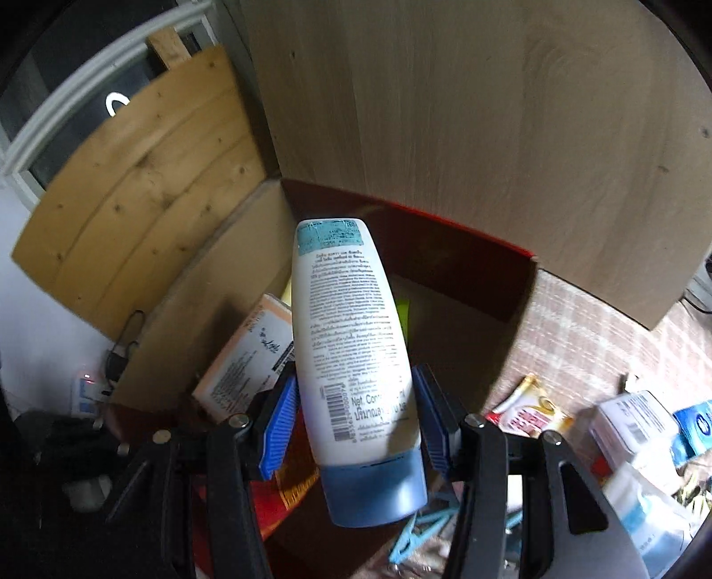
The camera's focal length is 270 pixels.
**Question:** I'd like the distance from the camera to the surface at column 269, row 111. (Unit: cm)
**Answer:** 29.3 centimetres

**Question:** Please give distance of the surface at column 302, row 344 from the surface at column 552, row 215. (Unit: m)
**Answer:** 0.213 metres

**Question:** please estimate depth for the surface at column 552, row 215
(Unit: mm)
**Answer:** 178 millimetres

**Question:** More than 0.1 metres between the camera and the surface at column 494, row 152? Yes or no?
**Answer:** yes

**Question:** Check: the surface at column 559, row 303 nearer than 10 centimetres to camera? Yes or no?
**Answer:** no

